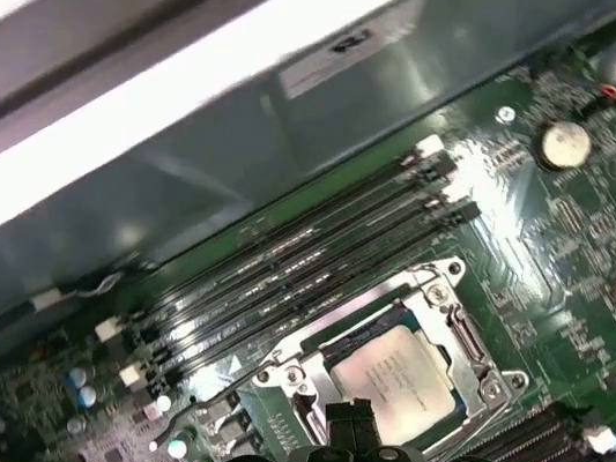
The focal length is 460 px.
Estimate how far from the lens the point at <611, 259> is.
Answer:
192mm
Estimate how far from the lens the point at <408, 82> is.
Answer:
136mm
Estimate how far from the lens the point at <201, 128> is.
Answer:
86mm
